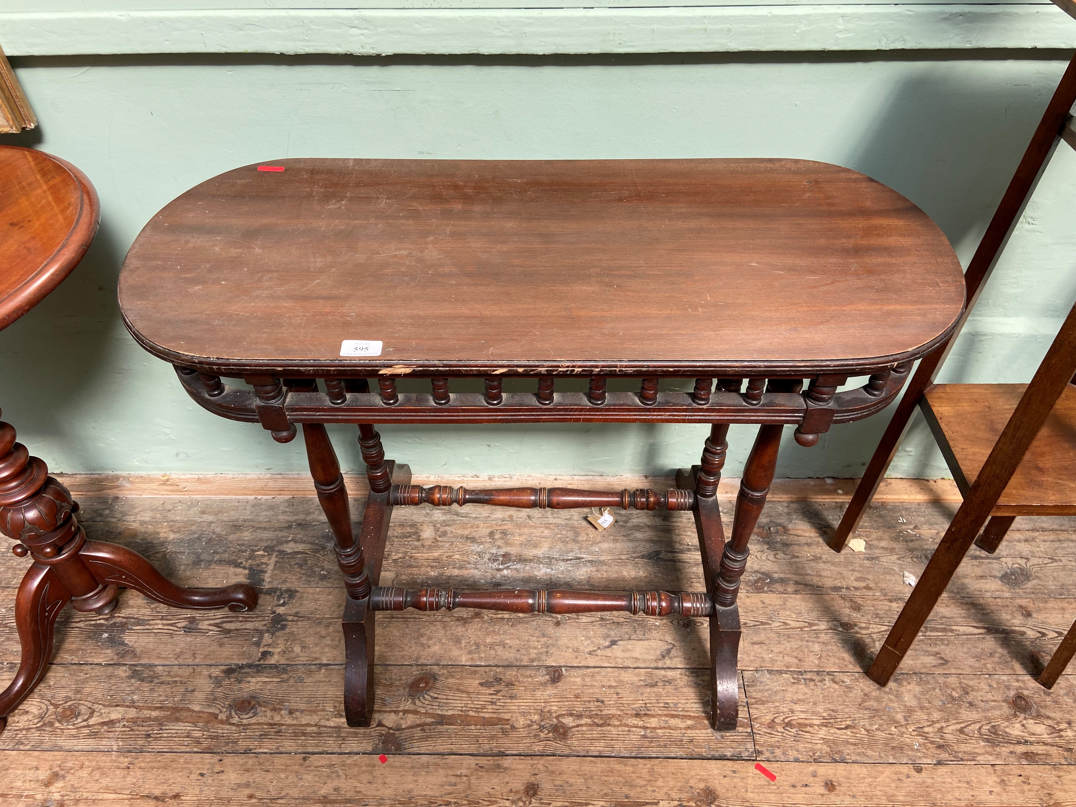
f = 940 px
The 3D distance between the table foot @ [362, 610] and the scrolled table foot @ [157, 582] comes to 30 cm.
From where the picture was taken, the scrolled table foot @ [157, 582] is about 124 cm away.
The picture puts the table foot @ [362, 610] at a depth of 115 cm.
